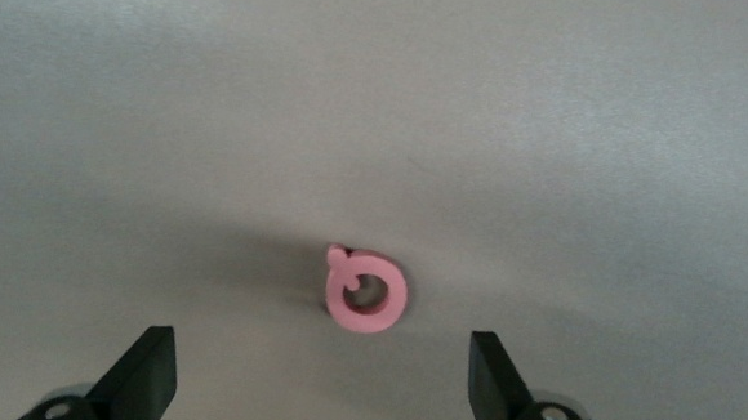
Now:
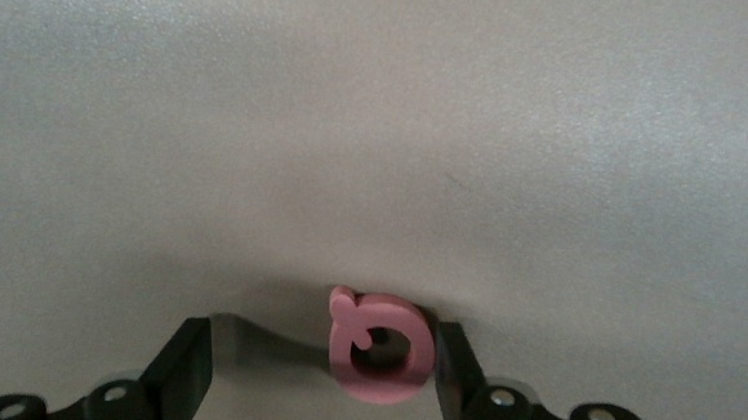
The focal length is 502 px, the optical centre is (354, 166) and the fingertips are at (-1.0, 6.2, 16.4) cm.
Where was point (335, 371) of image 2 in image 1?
[329, 305]
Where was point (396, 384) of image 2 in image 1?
[379, 317]
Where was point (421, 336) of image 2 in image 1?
[397, 282]
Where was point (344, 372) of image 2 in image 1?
[336, 307]
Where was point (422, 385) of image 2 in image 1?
[400, 319]
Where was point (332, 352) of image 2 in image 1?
[328, 293]
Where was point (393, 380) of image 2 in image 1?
[377, 314]
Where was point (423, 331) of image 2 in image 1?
[399, 278]
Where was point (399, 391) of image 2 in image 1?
[381, 322]
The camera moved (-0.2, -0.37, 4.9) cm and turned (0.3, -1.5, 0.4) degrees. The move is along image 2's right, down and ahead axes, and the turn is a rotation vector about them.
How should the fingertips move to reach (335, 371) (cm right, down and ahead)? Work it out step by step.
Same point in image 1: (329, 305)
Lens distortion: small
With the camera's turn undone = (329, 305) rotated by (-0.3, 1.5, -0.4) degrees = (343, 308)
Disparity in y = 308 − 371 = -63 px
Pixels from centre = 308 − 166 = 142 px
Depth = (focal length × move down − pixels from centre × move ahead) ÷ disparity = (502 × (-0.37) − 142 × 4.9) ÷ (-63) = (-185.74 − 695.8) ÷ (-63) = -881.54 ÷ (-63) = 14.0 cm
Right of the camera = (x − centre x) × depth ÷ focal length = (335 − 354) × 14.0 ÷ 502 = -0.5 cm
Down from the camera = (y − centre y) × depth ÷ focal length = (371 − 166) × 14.0 ÷ 502 = 5.7 cm
Offset = (right, down, depth) − fingertips = (-0.5, 5.7, 14.0) − (-1.0, 6.2, 16.4) = (0.5, -0.5, -2.4) cm
Between the fingers? yes
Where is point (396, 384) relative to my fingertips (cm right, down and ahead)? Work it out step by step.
Same point in image 1: (379, 317)
Lens distortion: small
With the camera's turn undone = (379, 317) rotated by (-0.3, 1.5, -0.4) degrees = (393, 320)
Disparity in y = 320 − 384 = -64 px
Pixels from centre = 320 − 166 = 154 px
Depth = (focal length × move down − pixels from centre × move ahead) ÷ disparity = (502 × (-0.37) − 154 × 4.9) ÷ (-64) = (-185.74 − 754.6) ÷ (-64) = -940.34 ÷ (-64) = 14.7 cm
Right of the camera = (x − centre x) × depth ÷ focal length = (396 − 354) × 14.7 ÷ 502 = 1.2 cm
Down from the camera = (y − centre y) × depth ÷ focal length = (384 − 166) × 14.7 ÷ 502 = 6.4 cm
Offset = (right, down, depth) − fingertips = (1.2, 6.4, 14.7) − (-1.0, 6.2, 16.4) = (2.2, 0.2, -1.7) cm
Between the fingers? maybe
